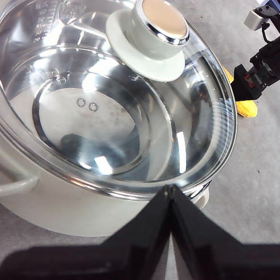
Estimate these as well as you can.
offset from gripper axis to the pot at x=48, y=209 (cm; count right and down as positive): (-9.0, +4.6)
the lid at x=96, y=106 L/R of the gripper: left
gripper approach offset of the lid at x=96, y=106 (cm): 19.3
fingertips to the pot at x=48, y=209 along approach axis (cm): 5.2
